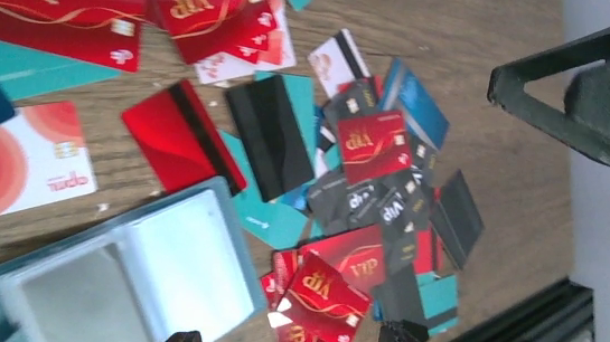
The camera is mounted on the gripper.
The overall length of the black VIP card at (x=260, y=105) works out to 85 mm.
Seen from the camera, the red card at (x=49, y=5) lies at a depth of 242 mm.
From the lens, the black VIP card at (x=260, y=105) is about 323 mm away.
